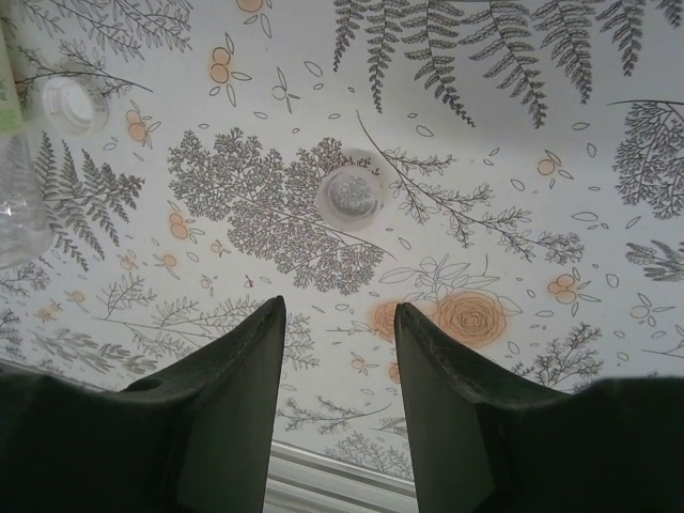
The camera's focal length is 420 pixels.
Zoomed in at the top of this image and scrolling down, which of the white cap at (75,104) or the bottle at (25,229) comes into view first?
The white cap

If you guide a person sharing the camera's view toward the white cap at (75,104) by clock directions, with 12 straight ahead, is it closer to 9 o'clock or 3 o'clock?
9 o'clock

